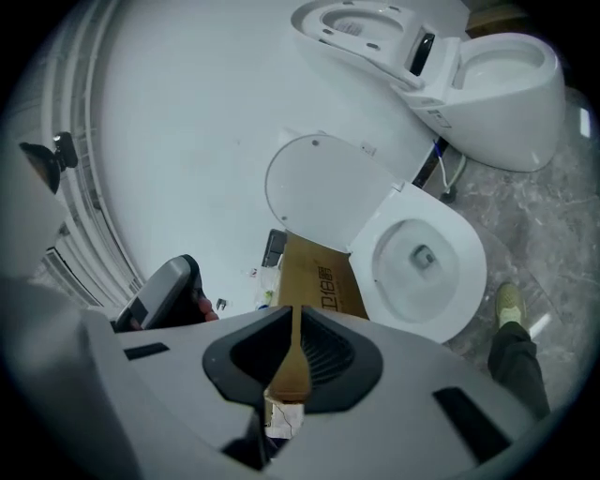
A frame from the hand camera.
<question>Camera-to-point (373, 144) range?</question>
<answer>579 millimetres</answer>
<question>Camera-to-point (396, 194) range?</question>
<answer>386 millimetres</answer>
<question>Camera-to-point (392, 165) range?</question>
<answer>629 millimetres</answer>
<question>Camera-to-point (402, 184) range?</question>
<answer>369 millimetres</answer>
